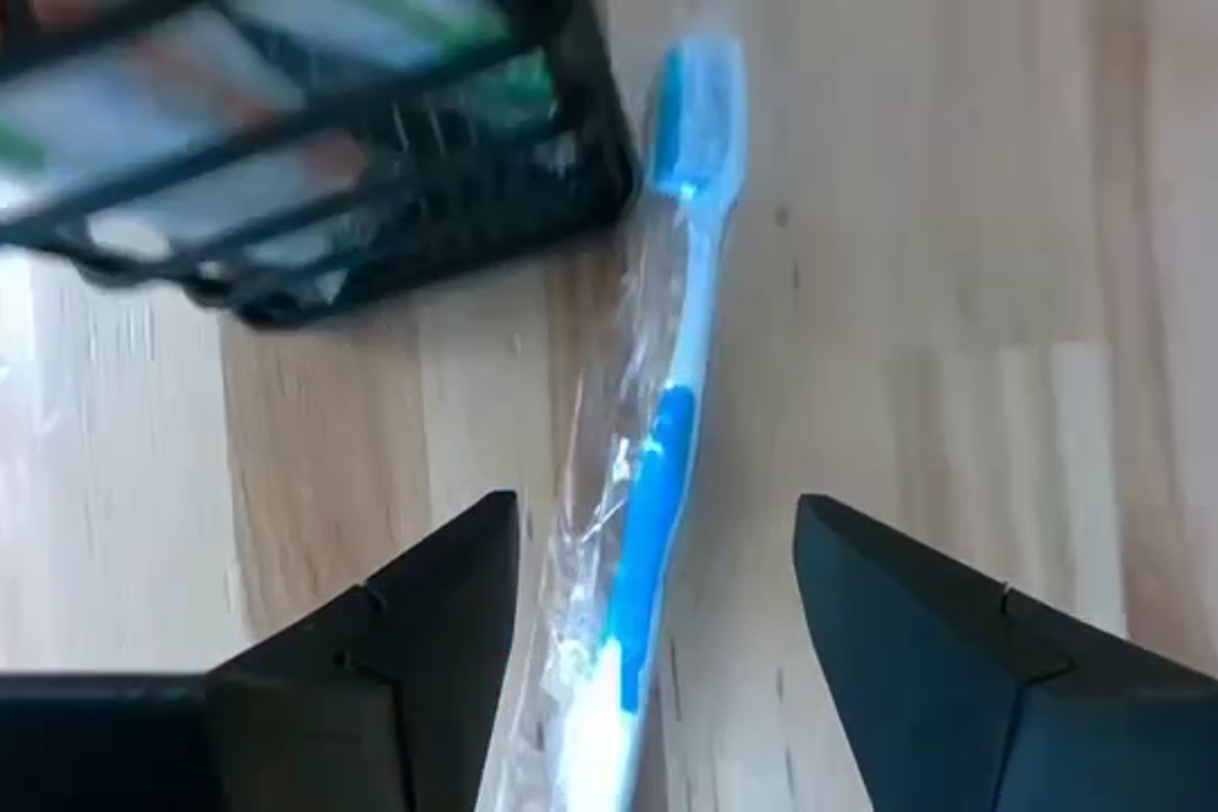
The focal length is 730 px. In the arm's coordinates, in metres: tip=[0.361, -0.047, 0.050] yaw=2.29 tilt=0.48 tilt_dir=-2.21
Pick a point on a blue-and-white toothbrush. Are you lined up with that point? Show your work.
Blue-and-white toothbrush: pixel (657, 452)
Spot straight below the gripper: (660, 533)
Offset right in the picture ≈ 0.000 m
Offset up in the picture ≈ 0.015 m
Picture right, in the arm's axes = (cos(yaw), sin(yaw)) = (cos(2.29), sin(2.29)) = (-0.659, 0.752)
Picture up, in the arm's axes = (-sin(yaw), cos(yaw)) = (-0.752, -0.659)
Move = offset right · picture right + offset up · picture up = 0.000 · (-0.659, 0.752) + 0.015 · (-0.752, -0.659) = (-0.011, -0.010) m
New position = tip + move = (0.361, -0.047) + (-0.011, -0.010) = (0.350, -0.057) m
Distance to move = √((-0.011)² + (-0.010)²) = 0.015 m
Lined up (within 0.02 m)? 0.015 < 0.02, so yes
